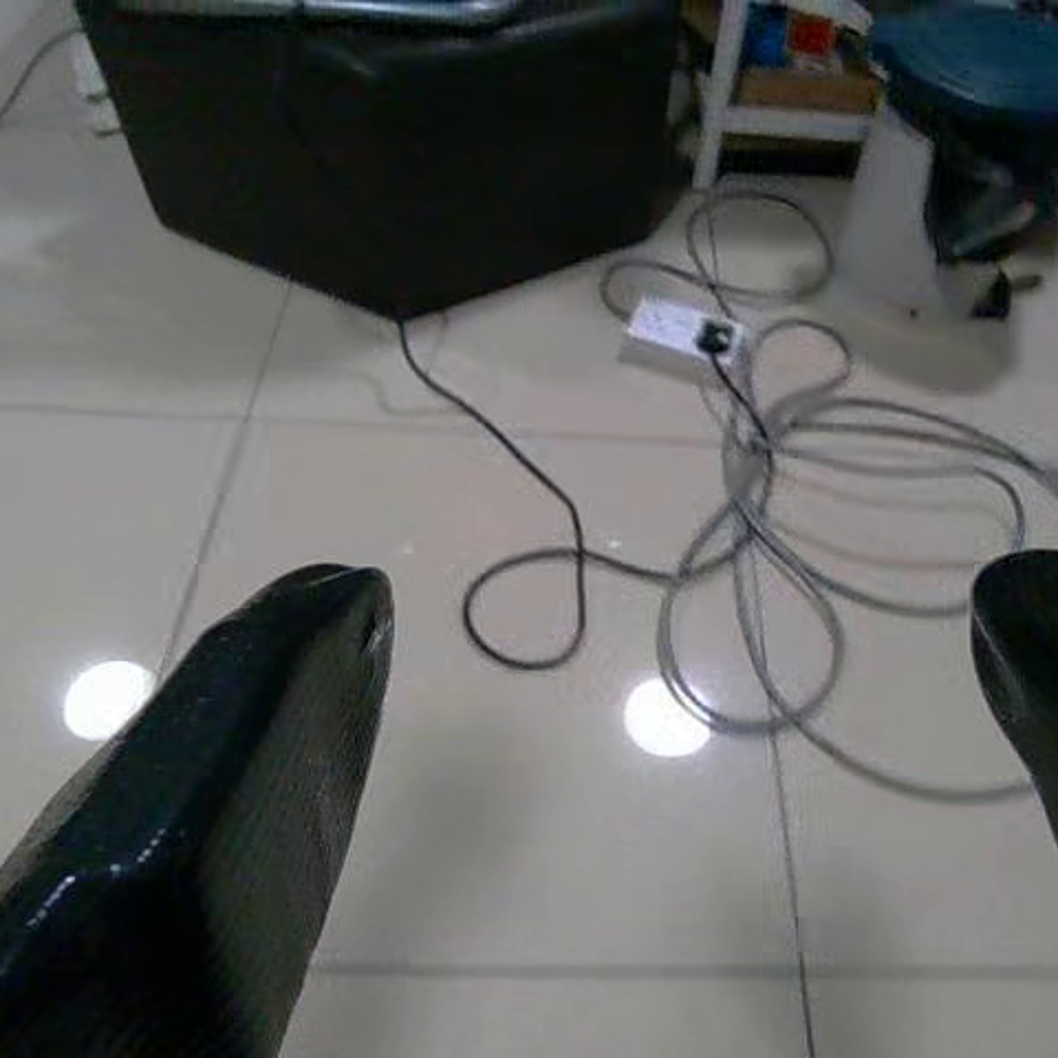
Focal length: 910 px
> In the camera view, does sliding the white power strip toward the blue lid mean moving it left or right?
Right
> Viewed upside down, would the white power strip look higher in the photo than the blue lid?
Yes
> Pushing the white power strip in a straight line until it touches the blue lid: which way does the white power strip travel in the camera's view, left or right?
Right
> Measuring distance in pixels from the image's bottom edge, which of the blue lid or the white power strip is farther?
The blue lid
